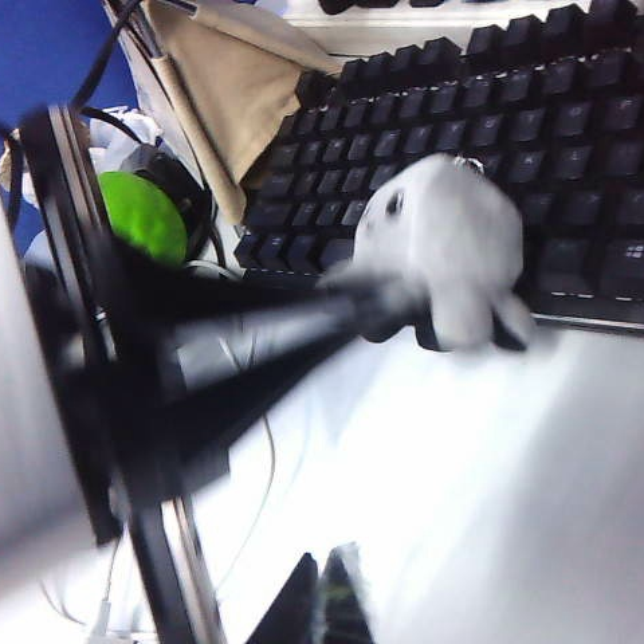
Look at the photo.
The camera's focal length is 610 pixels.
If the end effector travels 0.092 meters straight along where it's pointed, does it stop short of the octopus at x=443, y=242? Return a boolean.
True
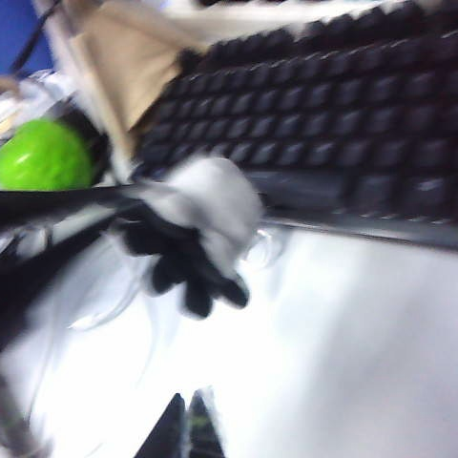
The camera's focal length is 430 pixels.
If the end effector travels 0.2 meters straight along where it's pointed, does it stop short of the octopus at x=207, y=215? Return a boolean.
False
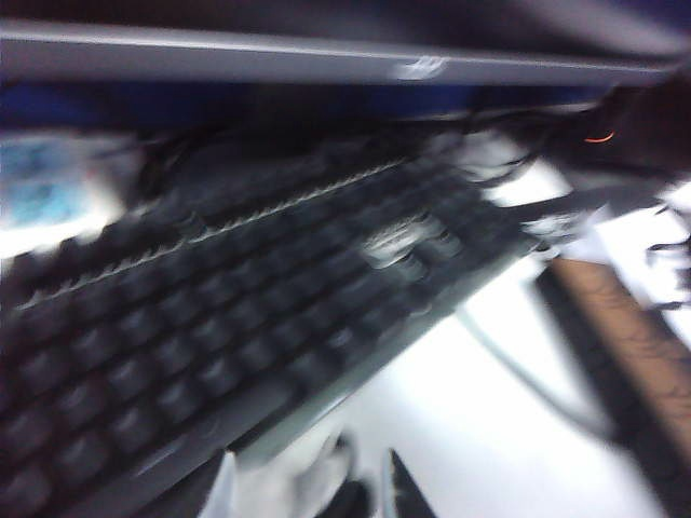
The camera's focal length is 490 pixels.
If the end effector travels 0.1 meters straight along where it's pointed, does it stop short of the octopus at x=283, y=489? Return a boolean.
False
